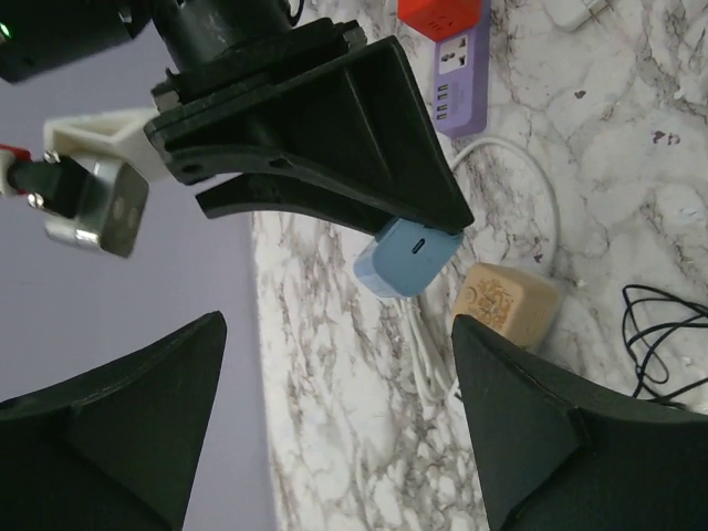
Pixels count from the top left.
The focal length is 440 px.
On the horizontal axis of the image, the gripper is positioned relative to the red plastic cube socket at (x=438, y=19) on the left.
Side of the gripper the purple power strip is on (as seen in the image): right
